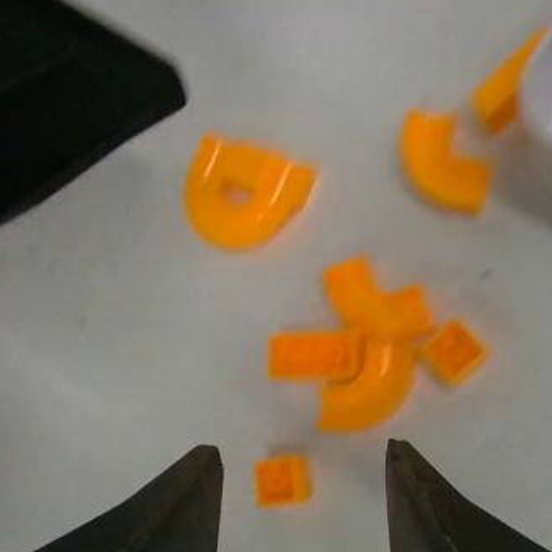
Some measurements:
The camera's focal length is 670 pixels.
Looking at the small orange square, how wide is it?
0.8 inches.
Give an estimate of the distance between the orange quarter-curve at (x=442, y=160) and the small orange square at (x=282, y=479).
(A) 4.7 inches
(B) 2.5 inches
(A) 4.7 inches
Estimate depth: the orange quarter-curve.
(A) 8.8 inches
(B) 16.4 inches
(A) 8.8 inches
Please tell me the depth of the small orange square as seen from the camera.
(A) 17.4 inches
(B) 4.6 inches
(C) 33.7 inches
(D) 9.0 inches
(D) 9.0 inches
